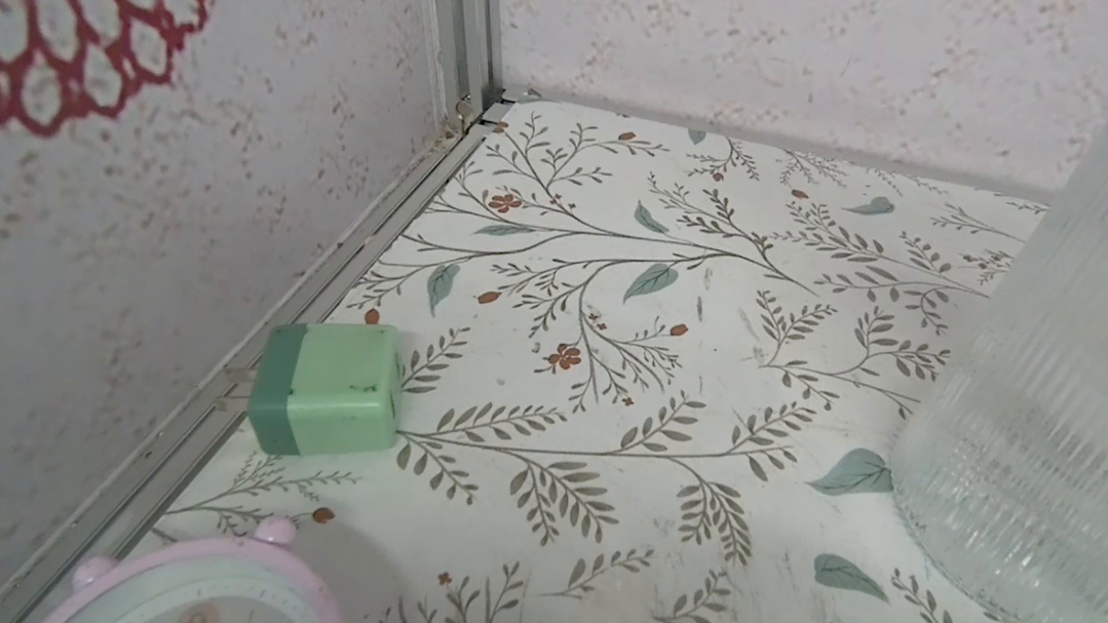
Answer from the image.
the on-screen vertical direction for getting the green block at x=329, y=370 to the pink clock is down
For the pink clock to be centred across the width of the image, it must move to the right.
